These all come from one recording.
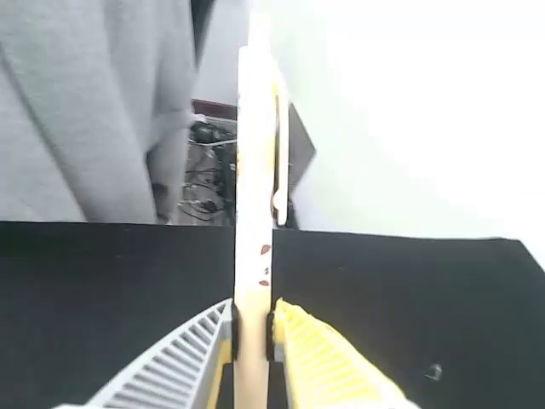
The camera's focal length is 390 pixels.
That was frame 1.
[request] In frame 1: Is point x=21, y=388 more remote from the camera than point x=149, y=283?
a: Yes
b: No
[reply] b
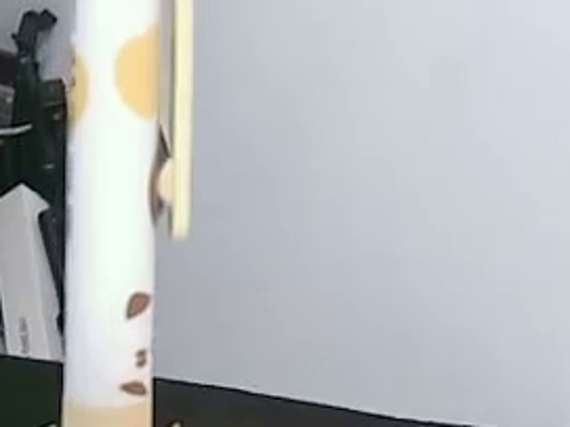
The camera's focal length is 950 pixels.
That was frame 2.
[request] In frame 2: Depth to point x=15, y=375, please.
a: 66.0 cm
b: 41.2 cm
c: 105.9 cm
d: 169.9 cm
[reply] b
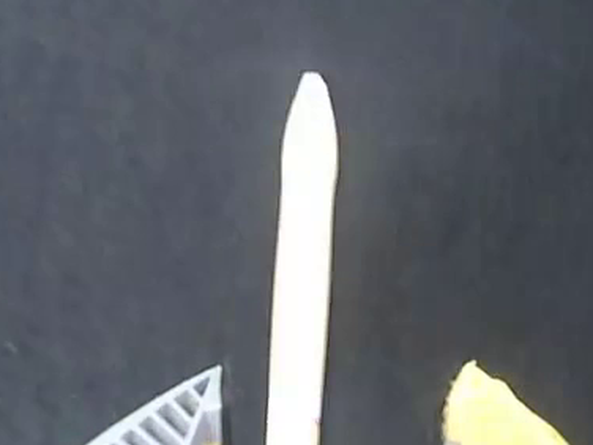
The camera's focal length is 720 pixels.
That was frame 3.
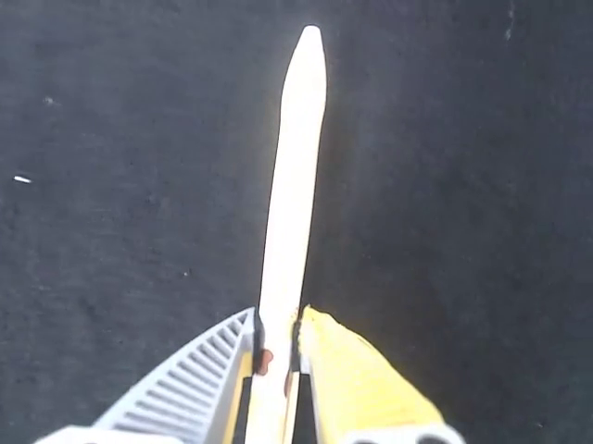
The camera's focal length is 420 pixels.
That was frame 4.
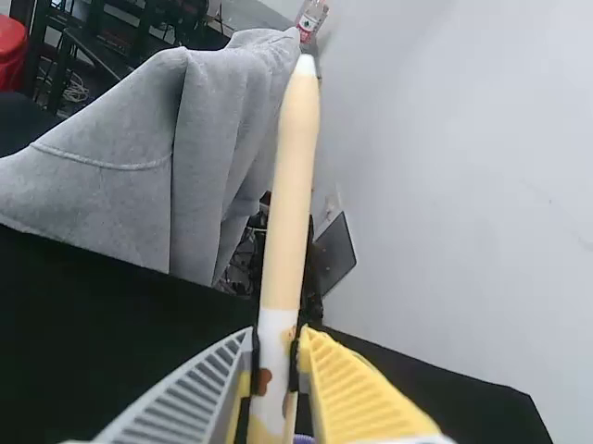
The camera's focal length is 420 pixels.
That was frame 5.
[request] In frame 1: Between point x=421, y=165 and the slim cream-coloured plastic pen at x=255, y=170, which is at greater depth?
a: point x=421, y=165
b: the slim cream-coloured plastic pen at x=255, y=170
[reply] a
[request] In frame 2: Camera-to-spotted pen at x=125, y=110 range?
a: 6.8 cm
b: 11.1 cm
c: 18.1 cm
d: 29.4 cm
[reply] b
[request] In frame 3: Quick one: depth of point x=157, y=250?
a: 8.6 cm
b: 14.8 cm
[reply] b
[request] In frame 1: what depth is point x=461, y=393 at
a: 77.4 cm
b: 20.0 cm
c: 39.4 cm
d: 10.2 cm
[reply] c
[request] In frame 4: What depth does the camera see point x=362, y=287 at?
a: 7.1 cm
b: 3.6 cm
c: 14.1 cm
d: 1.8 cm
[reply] c
